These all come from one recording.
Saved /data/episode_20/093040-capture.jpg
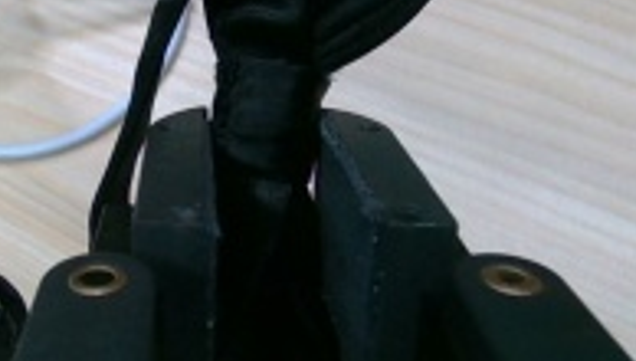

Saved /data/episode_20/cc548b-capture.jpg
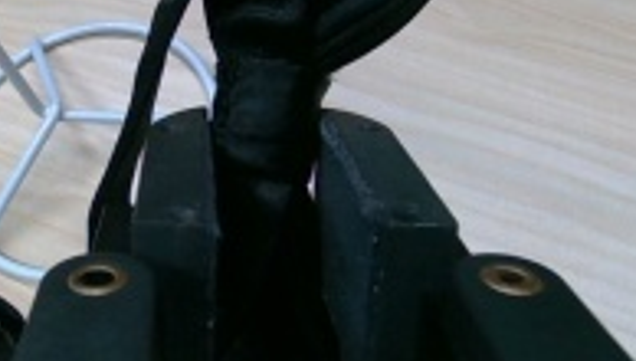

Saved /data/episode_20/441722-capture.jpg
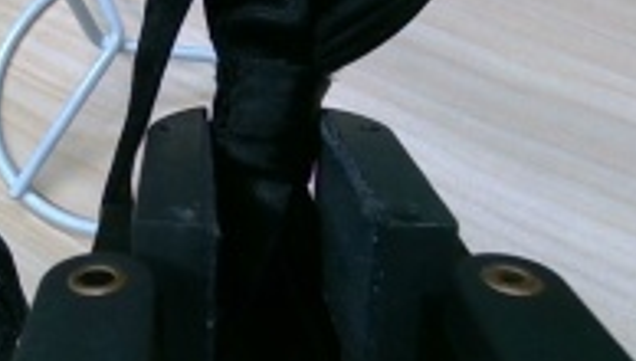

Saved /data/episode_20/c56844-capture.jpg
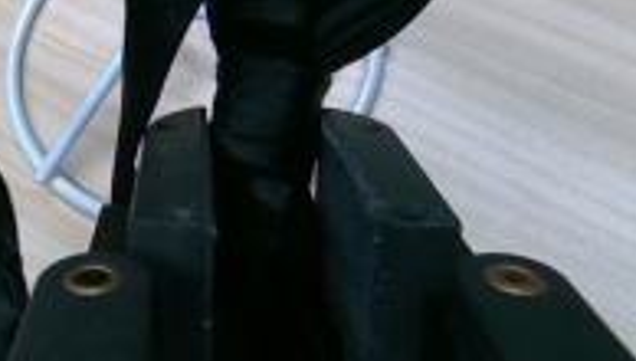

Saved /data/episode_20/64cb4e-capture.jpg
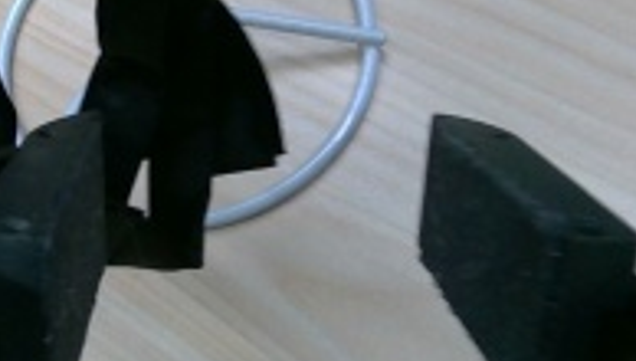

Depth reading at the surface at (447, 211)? Depth: 9.9 cm.
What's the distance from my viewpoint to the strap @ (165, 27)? I'd say 10.2 cm.
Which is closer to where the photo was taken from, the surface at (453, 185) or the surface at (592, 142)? Pretty sure it's the surface at (453, 185).
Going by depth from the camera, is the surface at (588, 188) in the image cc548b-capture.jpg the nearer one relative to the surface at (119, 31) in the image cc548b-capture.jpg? Yes
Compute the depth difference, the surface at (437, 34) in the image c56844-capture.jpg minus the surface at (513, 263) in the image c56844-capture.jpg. The gap is 16.7 cm.
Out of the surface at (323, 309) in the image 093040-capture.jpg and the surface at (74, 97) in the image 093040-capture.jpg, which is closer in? I'd say the surface at (323, 309) in the image 093040-capture.jpg.
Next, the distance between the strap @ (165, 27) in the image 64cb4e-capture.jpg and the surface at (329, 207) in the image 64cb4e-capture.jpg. My estimate is 13.1 cm.
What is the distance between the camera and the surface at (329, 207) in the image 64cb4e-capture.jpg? The depth is 22.6 cm.
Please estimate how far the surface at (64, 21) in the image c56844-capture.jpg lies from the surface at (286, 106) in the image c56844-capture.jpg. I get 19.5 cm.
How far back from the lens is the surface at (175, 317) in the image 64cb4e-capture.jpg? 21.5 cm.
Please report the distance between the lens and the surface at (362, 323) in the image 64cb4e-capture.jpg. I'd say 21.5 cm.
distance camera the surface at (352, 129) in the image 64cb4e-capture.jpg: Approximately 23.2 cm.
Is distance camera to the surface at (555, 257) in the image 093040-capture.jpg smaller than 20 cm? No
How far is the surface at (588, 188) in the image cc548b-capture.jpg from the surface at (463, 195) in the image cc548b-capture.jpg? Roughly 4.7 cm.
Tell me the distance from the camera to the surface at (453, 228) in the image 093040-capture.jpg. About 7.8 cm.
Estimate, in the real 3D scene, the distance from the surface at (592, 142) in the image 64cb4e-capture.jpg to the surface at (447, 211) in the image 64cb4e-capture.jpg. Roughly 15.1 cm in a straight line.
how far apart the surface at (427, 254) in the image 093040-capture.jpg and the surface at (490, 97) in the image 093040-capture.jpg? I get 20.7 cm.
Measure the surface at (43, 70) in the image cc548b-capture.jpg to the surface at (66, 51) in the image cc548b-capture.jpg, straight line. roughly 2.1 cm
